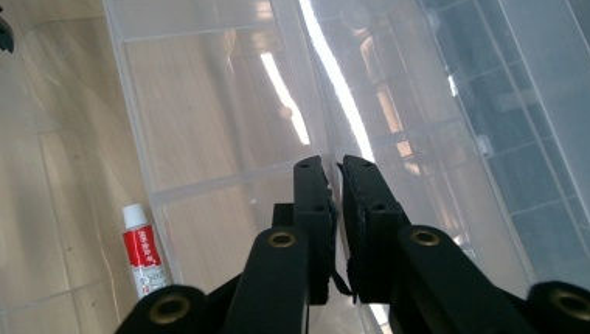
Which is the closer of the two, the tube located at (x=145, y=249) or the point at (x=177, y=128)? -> That's the tube located at (x=145, y=249).
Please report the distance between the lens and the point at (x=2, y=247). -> It's about 0.24 m away.
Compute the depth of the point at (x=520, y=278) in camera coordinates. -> I'd estimate 0.33 m.
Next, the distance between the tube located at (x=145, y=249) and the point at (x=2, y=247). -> Roughly 0.10 m in a straight line.
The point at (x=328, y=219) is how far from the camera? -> Close to 0.08 m.
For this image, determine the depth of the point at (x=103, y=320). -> I'd estimate 0.24 m.
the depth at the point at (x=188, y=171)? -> It's roughly 0.28 m from the lens.
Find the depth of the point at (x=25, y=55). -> Close to 0.27 m.
